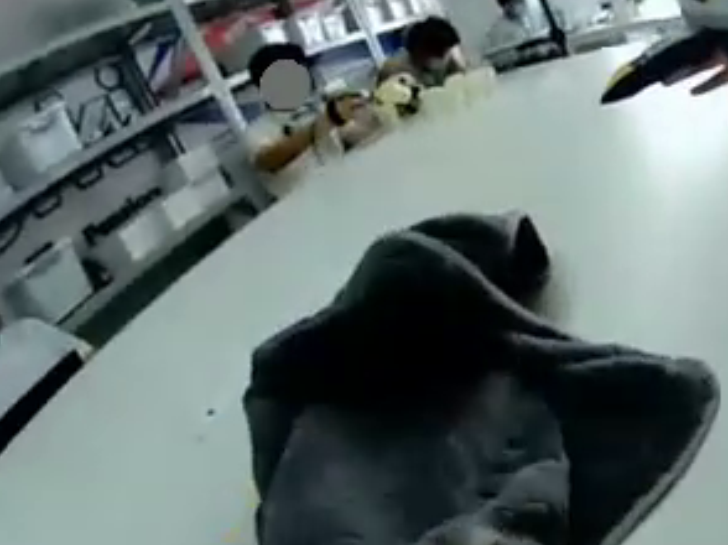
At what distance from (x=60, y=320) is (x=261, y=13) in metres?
2.592

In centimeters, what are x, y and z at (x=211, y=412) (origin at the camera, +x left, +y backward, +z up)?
(15.8, -50.4, -13.7)

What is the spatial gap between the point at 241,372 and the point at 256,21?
3.467 meters

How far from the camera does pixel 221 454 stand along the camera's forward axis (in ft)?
1.384

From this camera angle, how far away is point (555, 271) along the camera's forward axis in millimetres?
446

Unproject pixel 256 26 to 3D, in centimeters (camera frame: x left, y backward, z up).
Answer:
(71.6, -304.3, 159.2)

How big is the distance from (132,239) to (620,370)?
86.31 inches

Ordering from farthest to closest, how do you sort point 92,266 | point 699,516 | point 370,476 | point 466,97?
point 92,266 > point 466,97 > point 370,476 > point 699,516

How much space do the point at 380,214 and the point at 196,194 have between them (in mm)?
1830

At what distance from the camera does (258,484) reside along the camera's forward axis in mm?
325

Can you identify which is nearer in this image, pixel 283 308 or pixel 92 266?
pixel 283 308

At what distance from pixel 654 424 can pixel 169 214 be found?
237.4cm

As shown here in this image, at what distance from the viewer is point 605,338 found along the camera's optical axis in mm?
334

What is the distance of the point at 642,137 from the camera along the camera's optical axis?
2.223ft

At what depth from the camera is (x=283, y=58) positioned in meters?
1.969

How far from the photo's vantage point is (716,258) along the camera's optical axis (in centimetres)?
35.5

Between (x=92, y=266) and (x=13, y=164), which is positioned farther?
(x=92, y=266)

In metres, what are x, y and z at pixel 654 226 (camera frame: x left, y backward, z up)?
(-0.272, -0.441, 0.053)

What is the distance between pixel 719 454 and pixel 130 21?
2.783 metres

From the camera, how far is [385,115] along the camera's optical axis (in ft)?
5.574

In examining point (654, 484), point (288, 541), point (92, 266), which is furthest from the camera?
point (92, 266)

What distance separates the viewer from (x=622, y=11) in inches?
125.16

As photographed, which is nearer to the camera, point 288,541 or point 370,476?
point 288,541
